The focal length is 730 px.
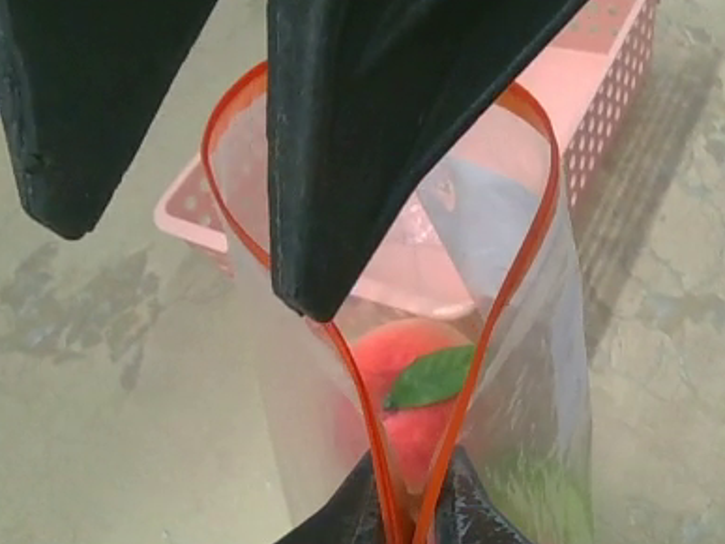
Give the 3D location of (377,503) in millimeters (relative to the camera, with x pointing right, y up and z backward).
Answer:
(2, -35, -108)

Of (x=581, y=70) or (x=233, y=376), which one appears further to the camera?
(x=581, y=70)

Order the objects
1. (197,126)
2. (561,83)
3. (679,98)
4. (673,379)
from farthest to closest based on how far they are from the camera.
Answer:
(197,126)
(561,83)
(679,98)
(673,379)

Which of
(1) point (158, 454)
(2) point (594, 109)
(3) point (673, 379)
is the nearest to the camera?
(3) point (673, 379)

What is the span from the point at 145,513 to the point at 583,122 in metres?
0.323

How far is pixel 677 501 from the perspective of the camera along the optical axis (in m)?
0.325

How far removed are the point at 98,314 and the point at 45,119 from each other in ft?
1.346

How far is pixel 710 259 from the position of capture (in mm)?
397

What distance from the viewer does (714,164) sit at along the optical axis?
0.436 m

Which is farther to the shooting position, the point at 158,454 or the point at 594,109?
the point at 158,454

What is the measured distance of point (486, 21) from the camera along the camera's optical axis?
12.2 centimetres

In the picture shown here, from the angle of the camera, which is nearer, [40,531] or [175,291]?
[40,531]

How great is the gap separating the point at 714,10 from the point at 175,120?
16.79 inches

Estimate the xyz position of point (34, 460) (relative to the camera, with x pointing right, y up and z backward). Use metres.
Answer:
(-0.198, -0.116, -0.461)

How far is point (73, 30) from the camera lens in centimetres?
13.5

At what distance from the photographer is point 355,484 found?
0.117 metres

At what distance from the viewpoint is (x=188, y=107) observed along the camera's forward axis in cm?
63.4

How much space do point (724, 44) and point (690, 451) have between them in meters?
0.307

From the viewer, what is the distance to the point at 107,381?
481 millimetres

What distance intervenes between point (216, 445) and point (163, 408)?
4.9cm

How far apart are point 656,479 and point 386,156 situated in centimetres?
28.8

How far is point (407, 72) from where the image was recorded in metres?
0.111

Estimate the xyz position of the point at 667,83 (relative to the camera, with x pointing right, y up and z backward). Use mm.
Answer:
(209, 129, -488)
